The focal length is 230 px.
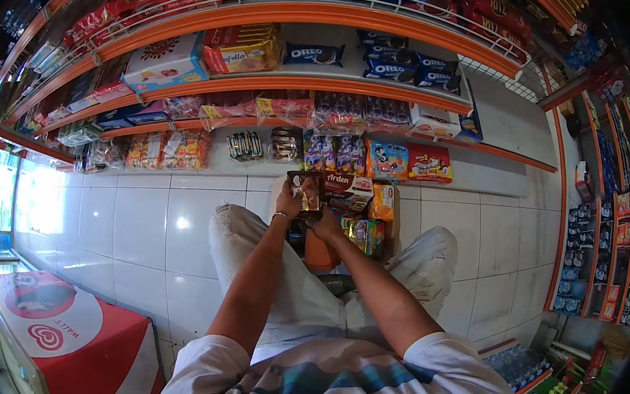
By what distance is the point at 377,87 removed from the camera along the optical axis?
0.50 meters

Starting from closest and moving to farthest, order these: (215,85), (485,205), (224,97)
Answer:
(215,85) → (224,97) → (485,205)

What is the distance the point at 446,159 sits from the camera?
89.0 centimetres

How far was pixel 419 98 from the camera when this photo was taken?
20.42 inches

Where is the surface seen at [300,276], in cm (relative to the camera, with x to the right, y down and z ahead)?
(-3.1, 17.2, 48.7)

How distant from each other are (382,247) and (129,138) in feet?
4.03

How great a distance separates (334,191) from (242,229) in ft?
1.05

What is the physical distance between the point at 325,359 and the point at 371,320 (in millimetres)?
169

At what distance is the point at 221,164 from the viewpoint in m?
0.91

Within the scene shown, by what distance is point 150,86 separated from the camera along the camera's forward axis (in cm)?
41.9

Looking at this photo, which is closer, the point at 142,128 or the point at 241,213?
the point at 241,213

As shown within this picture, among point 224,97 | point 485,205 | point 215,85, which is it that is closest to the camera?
point 215,85

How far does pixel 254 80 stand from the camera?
18.95 inches

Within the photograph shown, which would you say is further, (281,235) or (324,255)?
(324,255)

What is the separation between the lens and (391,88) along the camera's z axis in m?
0.50

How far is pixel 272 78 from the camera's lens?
481mm

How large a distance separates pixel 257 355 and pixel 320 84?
0.63 meters

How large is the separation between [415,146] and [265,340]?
0.86m

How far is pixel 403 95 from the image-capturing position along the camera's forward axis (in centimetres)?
52.0

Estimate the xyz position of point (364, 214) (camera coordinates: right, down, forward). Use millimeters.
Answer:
(179, 62, 838)

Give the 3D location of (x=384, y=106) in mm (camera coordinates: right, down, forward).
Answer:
(201, -261, 619)

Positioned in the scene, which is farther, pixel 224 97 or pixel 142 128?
pixel 142 128

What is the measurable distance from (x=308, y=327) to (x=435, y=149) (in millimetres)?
841
